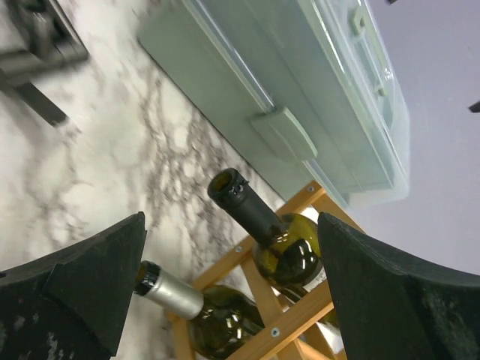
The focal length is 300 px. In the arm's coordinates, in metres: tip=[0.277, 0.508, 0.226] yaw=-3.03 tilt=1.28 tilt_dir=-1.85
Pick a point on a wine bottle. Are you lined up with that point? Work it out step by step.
Wine bottle: pixel (223, 319)
Spot straight below the gripper: (68, 235)
Gap right in the image ≈ 0.110 m
Gap up in the image ≈ -0.080 m
Image right, in the arm's axes = (cos(yaw), sin(yaw)) = (cos(-3.03), sin(-3.03)) = (-0.994, -0.111)
Image up, in the arm's axes = (-sin(yaw), cos(yaw)) = (0.111, -0.994)
Move = gap right × image right + gap up × image up = 0.110 × (-0.994, -0.111) + (-0.080) × (0.111, -0.994) = (-0.118, 0.067) m
New position = tip + move = (0.277, 0.508) + (-0.118, 0.067) = (0.159, 0.575) m
Length of the move = √((-0.118)² + 0.067²) = 0.136 m
Lined up (within 0.02 m)? 0.136 ≥ 0.02, so no
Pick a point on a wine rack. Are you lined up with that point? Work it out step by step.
Wine rack: pixel (279, 340)
Spot straight below the gripper: (68, 235)
Gap right in the image ≈ 0.108 m
Gap up in the image ≈ -0.089 m
Image right, in the arm's axes = (cos(yaw), sin(yaw)) = (cos(-3.03), sin(-3.03)) = (-0.994, -0.111)
Image up, in the arm's axes = (-sin(yaw), cos(yaw)) = (0.111, -0.994)
Move = gap right × image right + gap up × image up = 0.108 × (-0.994, -0.111) + (-0.089) × (0.111, -0.994) = (-0.117, 0.076) m
New position = tip + move = (0.277, 0.508) + (-0.117, 0.076) = (0.160, 0.584) m
Length of the move = √((-0.117)² + 0.076²) = 0.140 m
Lined up (within 0.02 m)? 0.140 ≥ 0.02, so no
